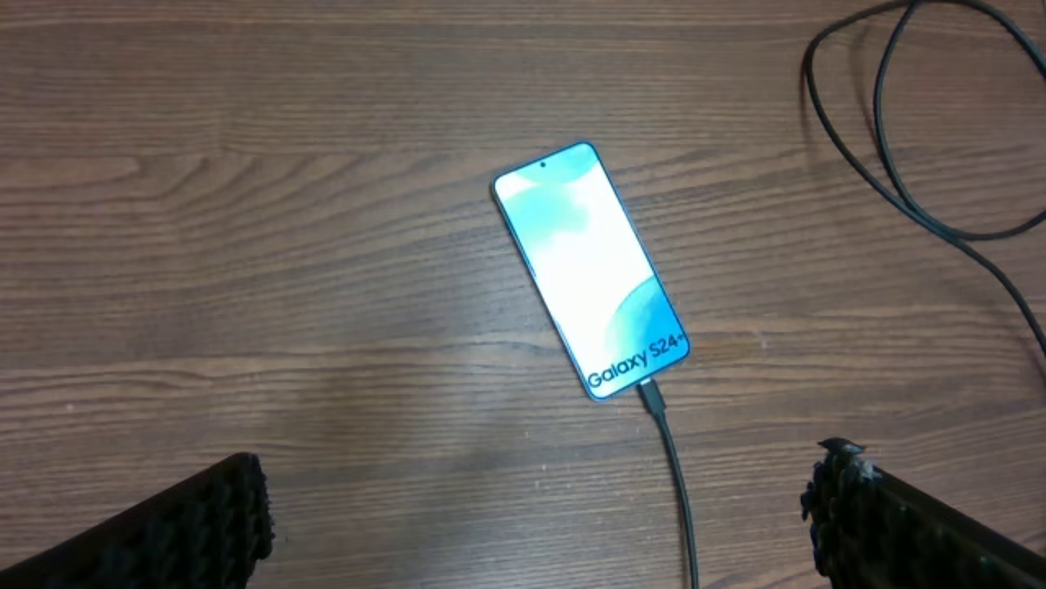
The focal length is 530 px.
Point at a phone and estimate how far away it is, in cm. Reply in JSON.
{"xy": [572, 228], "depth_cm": 34.3}
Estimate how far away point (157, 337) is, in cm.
30.9
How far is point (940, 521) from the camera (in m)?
0.07
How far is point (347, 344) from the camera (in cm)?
32.4
